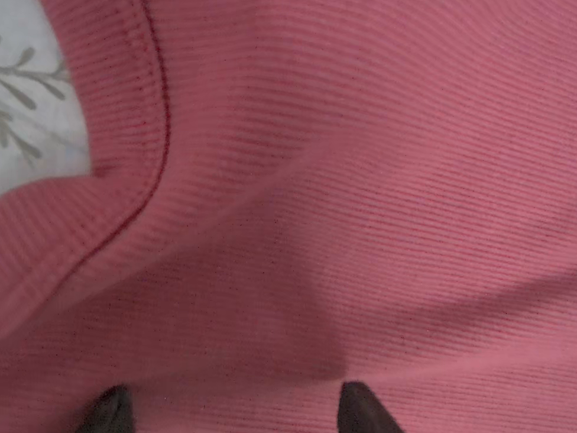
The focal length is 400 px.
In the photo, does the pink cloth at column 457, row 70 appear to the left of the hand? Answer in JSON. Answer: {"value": false}
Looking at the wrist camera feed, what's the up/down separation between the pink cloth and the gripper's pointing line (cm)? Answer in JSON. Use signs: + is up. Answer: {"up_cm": 6.9}
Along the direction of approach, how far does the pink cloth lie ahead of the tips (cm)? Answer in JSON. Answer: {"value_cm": 2.5}
